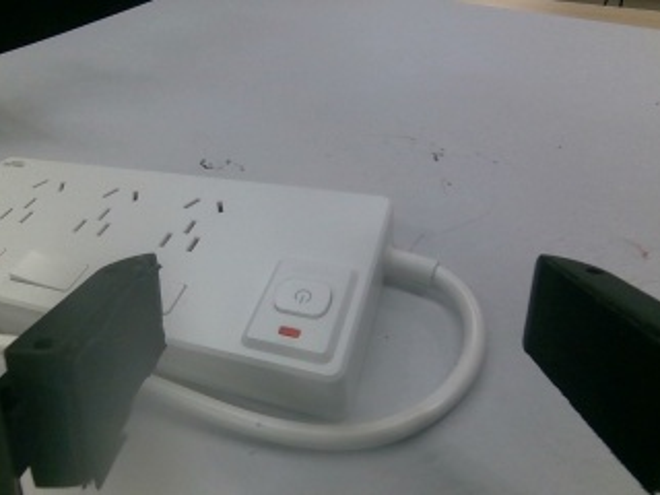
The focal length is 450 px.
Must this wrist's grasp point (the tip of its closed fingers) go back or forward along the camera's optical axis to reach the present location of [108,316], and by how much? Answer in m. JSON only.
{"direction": "back", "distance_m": 0.041}

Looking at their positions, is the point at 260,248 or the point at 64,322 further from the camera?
the point at 260,248

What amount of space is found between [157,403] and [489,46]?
1.073ft

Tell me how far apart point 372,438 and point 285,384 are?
0.098 ft

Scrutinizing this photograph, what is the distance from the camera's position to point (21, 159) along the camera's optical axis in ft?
0.760

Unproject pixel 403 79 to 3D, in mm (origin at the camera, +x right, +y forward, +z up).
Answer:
(50, 314, 116)

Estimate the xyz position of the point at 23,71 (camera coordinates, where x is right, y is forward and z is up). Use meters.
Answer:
(-0.291, 0.406, 0.168)

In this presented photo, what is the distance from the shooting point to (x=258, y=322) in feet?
0.456

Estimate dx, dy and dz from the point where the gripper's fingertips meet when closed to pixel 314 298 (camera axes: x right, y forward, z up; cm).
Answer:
(-0.7, 3.2, -1.0)

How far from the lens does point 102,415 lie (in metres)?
0.068

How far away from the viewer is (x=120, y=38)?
0.441m

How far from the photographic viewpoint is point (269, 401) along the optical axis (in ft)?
0.477

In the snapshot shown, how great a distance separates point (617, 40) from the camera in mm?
323

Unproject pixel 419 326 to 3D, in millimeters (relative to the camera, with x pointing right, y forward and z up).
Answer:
(33, 167, -29)

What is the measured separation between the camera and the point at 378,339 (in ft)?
0.539

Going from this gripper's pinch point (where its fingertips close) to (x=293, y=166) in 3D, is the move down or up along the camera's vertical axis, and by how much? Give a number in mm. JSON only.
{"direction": "up", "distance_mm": 52}

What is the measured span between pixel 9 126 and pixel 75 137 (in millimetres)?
71

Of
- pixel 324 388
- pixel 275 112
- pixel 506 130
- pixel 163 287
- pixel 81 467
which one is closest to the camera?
pixel 81 467

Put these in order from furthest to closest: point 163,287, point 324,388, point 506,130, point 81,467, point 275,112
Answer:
1. point 275,112
2. point 506,130
3. point 163,287
4. point 324,388
5. point 81,467

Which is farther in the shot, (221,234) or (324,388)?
(221,234)

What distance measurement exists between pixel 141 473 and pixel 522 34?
14.75 inches

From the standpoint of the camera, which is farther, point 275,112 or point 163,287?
point 275,112

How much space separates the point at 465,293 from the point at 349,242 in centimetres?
4.5

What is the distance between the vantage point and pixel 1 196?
0.206 m

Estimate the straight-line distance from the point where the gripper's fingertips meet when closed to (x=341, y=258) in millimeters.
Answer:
47

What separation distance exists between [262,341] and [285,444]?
0.034m

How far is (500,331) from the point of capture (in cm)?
16.3
